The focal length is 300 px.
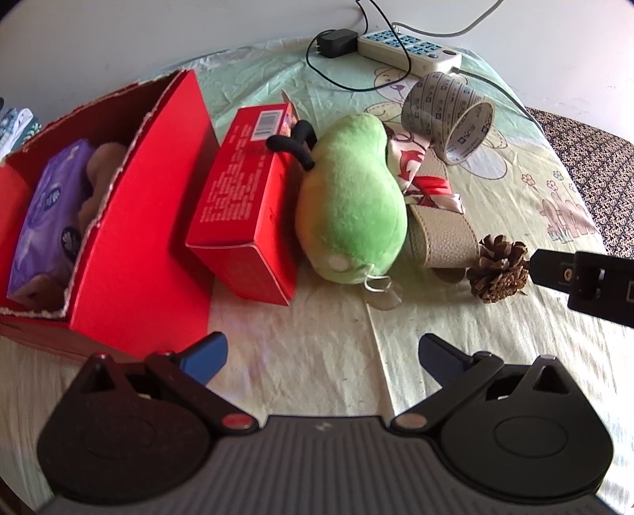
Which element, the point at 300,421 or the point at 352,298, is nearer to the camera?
the point at 300,421

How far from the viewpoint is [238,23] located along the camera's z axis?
400 mm

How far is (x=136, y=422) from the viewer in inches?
1.94

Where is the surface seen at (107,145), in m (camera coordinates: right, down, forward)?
(-0.172, -0.093, 0.171)

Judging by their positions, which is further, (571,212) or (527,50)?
(527,50)

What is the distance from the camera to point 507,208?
10.15 inches

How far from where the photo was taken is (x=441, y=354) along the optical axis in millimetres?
110

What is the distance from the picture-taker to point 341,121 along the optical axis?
0.725 feet

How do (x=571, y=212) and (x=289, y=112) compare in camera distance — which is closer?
(x=289, y=112)

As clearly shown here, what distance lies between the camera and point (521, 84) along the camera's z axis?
0.499 meters

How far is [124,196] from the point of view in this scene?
115 millimetres

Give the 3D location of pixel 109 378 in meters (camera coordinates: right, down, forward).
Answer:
(-0.065, 0.034, 0.065)

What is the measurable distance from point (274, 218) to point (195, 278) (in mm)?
75

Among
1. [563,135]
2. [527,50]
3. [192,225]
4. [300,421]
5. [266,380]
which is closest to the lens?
[300,421]

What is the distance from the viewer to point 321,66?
0.395m

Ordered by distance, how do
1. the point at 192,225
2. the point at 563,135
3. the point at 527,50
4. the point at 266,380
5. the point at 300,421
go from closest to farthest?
1. the point at 300,421
2. the point at 192,225
3. the point at 266,380
4. the point at 527,50
5. the point at 563,135

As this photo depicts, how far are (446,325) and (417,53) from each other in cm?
39.8

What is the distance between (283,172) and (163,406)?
17.2cm

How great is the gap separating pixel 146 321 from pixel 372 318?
15.4 centimetres

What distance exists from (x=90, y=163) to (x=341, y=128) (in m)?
0.207

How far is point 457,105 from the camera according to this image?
223mm

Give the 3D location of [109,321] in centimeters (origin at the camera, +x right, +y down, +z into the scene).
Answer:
(-9.7, 2.6, 10.3)

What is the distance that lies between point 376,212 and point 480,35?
1.890ft
